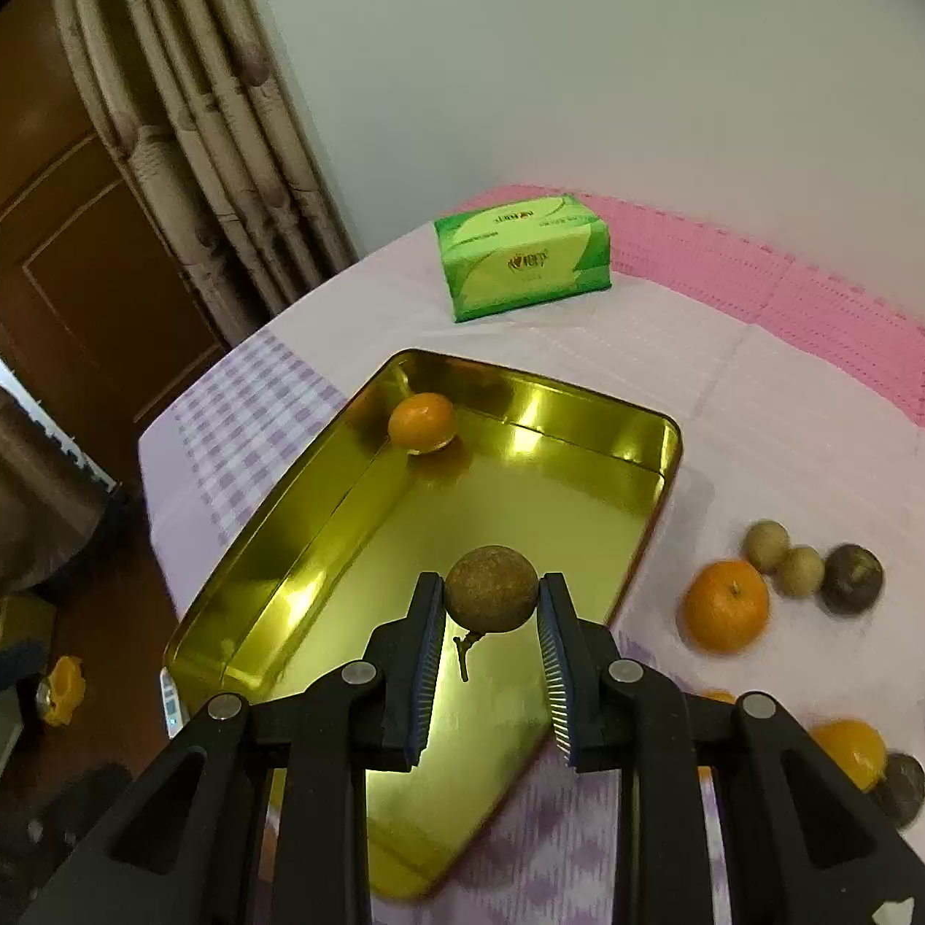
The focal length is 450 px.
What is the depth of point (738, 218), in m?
0.356
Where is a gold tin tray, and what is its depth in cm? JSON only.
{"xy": [317, 531], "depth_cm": 25.2}
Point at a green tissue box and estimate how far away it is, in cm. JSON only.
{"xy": [525, 264], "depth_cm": 31.6}
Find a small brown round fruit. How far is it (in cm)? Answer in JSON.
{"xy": [490, 589], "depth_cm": 10.9}
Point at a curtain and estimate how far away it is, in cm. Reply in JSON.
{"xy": [222, 145], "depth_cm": 68.3}
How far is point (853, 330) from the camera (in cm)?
26.7
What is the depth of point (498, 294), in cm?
33.5
